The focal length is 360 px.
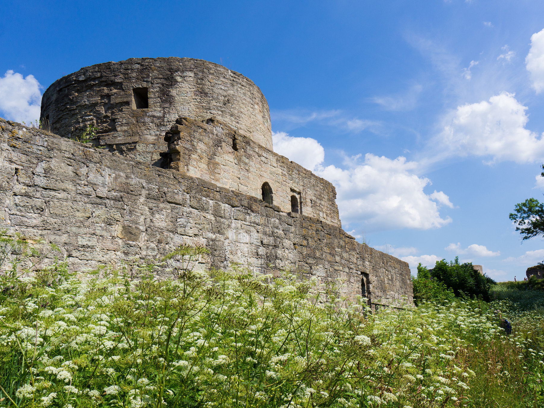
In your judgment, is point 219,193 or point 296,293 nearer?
point 296,293

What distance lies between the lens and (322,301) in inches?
247

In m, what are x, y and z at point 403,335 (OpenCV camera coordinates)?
(1.19, 1.18, 3.25)

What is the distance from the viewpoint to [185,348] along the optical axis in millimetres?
2402

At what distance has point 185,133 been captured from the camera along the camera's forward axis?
759cm

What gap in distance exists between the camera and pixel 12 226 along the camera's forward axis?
3.65m

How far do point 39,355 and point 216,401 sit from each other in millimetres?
1118

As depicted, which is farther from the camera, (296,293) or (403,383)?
(296,293)

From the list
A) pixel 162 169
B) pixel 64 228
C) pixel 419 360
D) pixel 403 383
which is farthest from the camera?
pixel 162 169

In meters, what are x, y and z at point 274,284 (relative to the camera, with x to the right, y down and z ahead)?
(0.03, 0.75, 3.36)

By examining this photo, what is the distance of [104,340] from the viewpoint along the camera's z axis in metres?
2.19

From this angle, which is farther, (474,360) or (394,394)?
(474,360)

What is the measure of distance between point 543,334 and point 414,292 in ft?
24.3

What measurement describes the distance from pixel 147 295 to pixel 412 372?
197 centimetres

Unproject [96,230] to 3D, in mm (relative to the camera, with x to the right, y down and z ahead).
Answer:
(-2027, 305, 4186)

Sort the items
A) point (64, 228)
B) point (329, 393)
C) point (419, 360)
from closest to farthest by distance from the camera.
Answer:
point (329, 393), point (419, 360), point (64, 228)

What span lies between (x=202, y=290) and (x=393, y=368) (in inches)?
58.9

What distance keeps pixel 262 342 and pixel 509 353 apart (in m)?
4.35

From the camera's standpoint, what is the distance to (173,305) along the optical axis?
2.00 m

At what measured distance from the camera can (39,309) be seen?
241 centimetres

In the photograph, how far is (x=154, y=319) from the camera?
2272 millimetres

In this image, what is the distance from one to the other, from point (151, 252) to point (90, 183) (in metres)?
1.09

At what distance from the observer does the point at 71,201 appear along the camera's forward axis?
406cm
